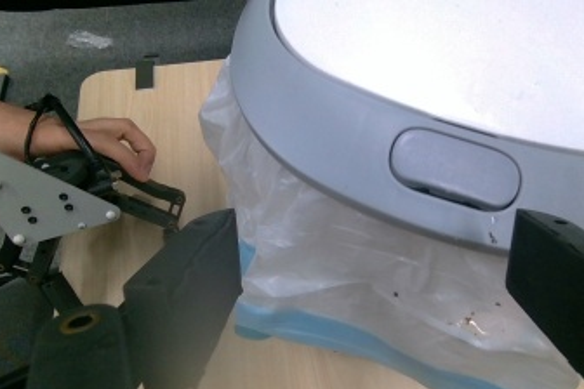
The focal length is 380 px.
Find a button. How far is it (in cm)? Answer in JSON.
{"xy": [447, 167], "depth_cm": 11.8}
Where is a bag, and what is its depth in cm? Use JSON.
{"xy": [364, 290], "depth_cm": 15.4}
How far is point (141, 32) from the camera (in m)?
1.38
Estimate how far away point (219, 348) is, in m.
0.32
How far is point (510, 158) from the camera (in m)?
0.12
